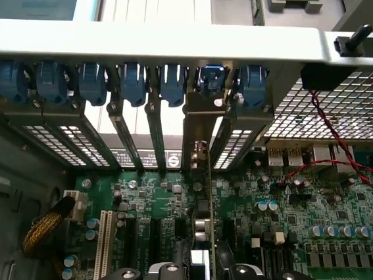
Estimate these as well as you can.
The direct distance between the surface at (332,209) and the green motherboard at (312,206) works out to 1.8 cm.
The surface at (180,7) and the green motherboard at (312,206) differ in depth, and the closer of them is the green motherboard at (312,206).
Of the two, the surface at (157,131) and the surface at (135,132), the farther is the surface at (135,132).
